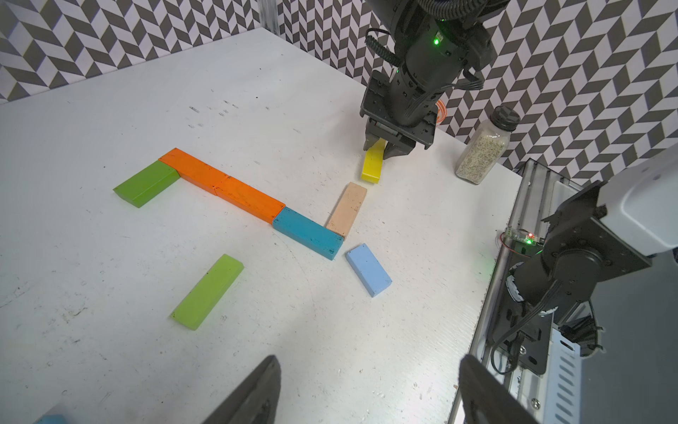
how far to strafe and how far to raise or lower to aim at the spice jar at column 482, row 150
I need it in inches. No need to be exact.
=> 8 inches right; 1 inch up
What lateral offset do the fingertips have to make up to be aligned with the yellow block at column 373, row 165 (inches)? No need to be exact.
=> 1 inch right
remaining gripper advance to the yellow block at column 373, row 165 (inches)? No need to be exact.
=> approximately 13 inches
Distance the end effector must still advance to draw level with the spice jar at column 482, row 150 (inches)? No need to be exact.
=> approximately 13 inches
